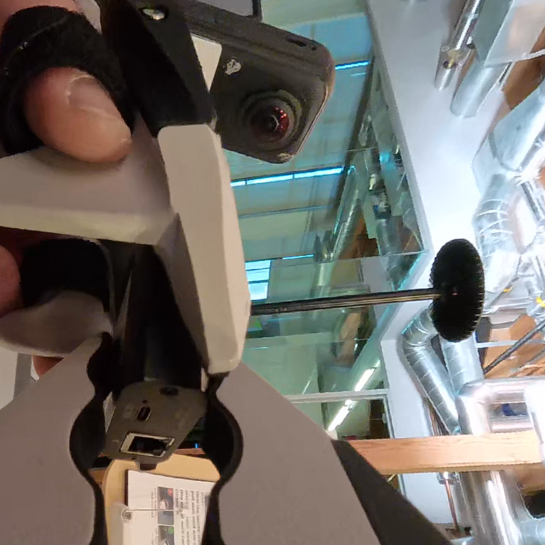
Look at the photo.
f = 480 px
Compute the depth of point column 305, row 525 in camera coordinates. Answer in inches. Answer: 2.8
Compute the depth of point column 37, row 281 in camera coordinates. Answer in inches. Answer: 6.3
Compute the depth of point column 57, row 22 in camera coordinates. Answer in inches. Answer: 4.4
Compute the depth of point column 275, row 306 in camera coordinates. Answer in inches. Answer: 82.5
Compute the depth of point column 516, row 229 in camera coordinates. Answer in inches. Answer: 142.0
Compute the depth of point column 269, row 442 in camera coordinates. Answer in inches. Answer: 3.6
